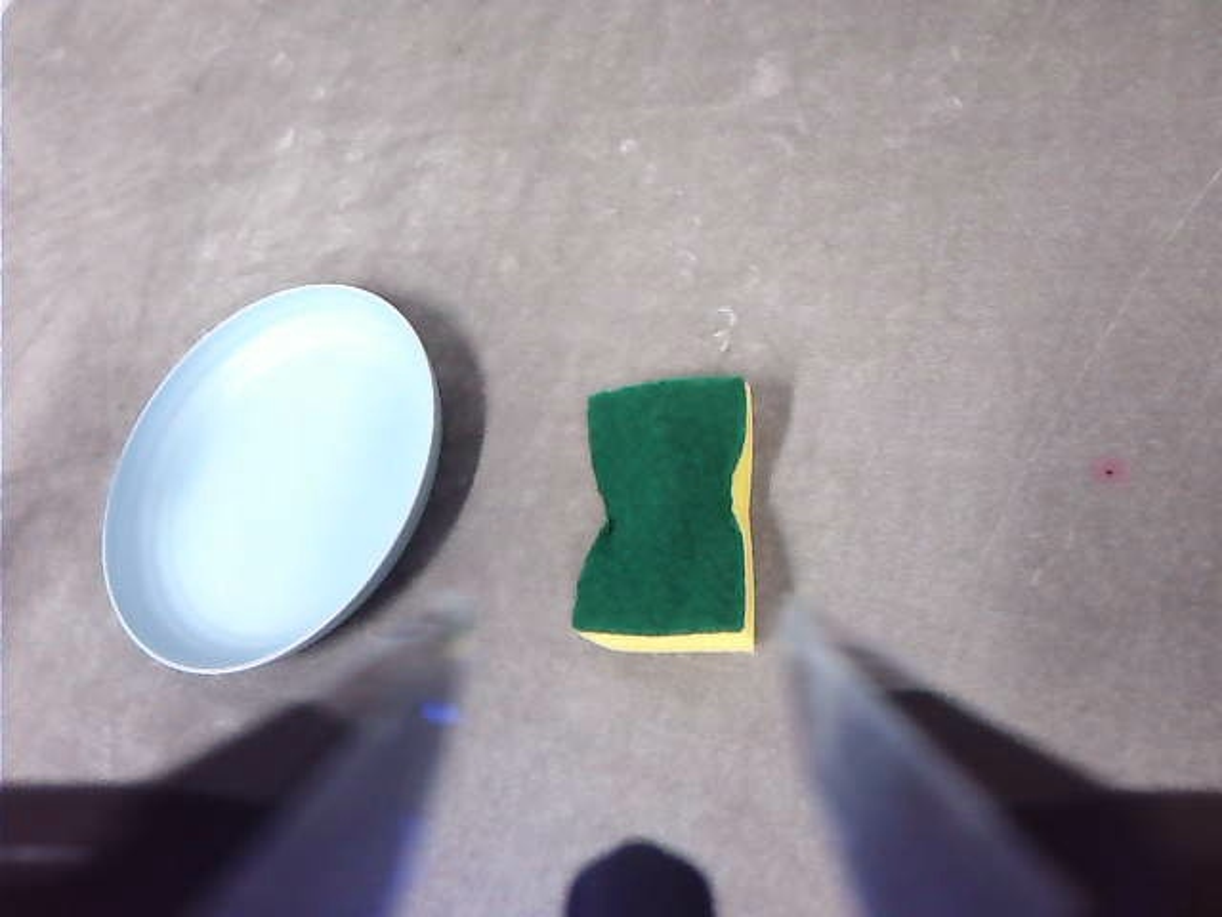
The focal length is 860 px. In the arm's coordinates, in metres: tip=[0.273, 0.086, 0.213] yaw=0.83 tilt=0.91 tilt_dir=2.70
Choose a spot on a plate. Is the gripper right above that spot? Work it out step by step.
Plate: pixel (273, 476)
Going straight down, the gripper lands at: (835, 809)
Gap right in the picture ≈ -0.265 m
Gap up in the picture ≈ 0.163 m
Picture right, in the arm's axes = (cos(yaw), sin(yaw)) = (cos(0.83), sin(0.83)) = (0.675, 0.738)
Picture up, in the arm's axes = (-sin(yaw), cos(yaw)) = (-0.738, 0.675)
Move = gap right × picture right + gap up × picture up = -0.265 × (0.675, 0.738) + 0.163 × (-0.738, 0.675) = (-0.299, -0.086) m
Goal = tip + move = (0.273, 0.086) + (-0.299, -0.086) = (-0.026, 0.000) m
Distance to move = √((-0.299)² + (-0.086)²) = 0.311 m
Lined up (within 0.02 m)? 0.311 ≥ 0.02, so no
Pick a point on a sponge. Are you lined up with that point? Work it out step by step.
Sponge: pixel (669, 577)
Going straight down, the gripper lands at: (835, 809)
Gap right in the picture ≈ -0.045 m
Gap up in the picture ≈ 0.075 m
Picture right, in the arm's axes = (cos(yaw), sin(yaw)) = (cos(0.83), sin(0.83)) = (0.675, 0.738)
Picture up, in the arm's axes = (-sin(yaw), cos(yaw)) = (-0.738, 0.675)
Move = gap right × picture right + gap up × picture up = -0.045 × (0.675, 0.738) + 0.075 × (-0.738, 0.675) = (-0.086, 0.017) m
Goal = tip + move = (0.273, 0.086) + (-0.086, 0.017) = (0.187, 0.103) m
Distance to move = √((-0.086)² + 0.017²) = 0.088 m
Lined up (within 0.02 m)? 0.088 ≥ 0.02, so no
